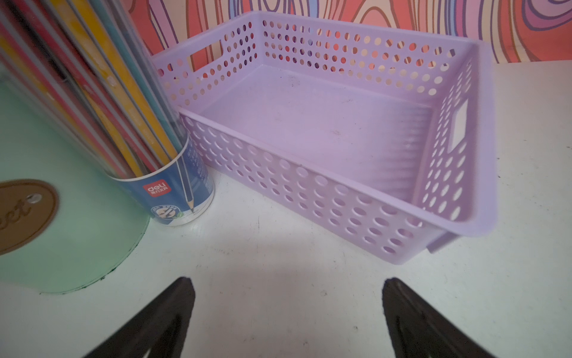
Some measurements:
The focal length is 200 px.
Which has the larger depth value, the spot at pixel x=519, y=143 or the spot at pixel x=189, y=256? The spot at pixel x=519, y=143.
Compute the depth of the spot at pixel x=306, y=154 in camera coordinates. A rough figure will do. 247 mm.
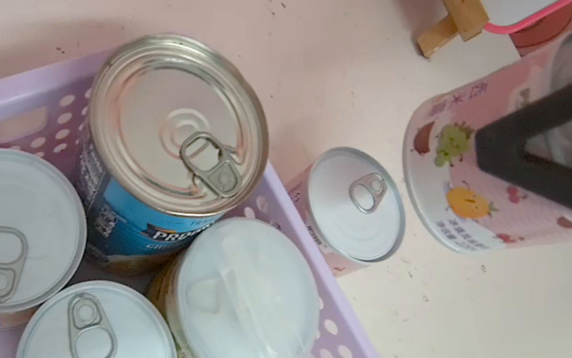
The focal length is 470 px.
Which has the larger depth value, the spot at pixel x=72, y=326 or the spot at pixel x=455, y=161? The spot at pixel x=455, y=161.
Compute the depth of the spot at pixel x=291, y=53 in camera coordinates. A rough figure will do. 425 mm.
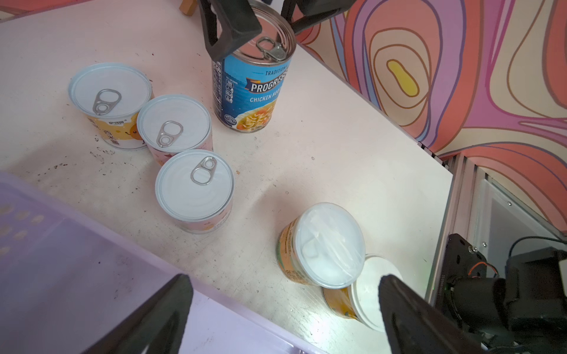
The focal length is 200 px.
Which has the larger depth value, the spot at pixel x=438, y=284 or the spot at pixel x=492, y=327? The spot at pixel x=438, y=284.
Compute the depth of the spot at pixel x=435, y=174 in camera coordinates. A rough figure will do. 405 mm.
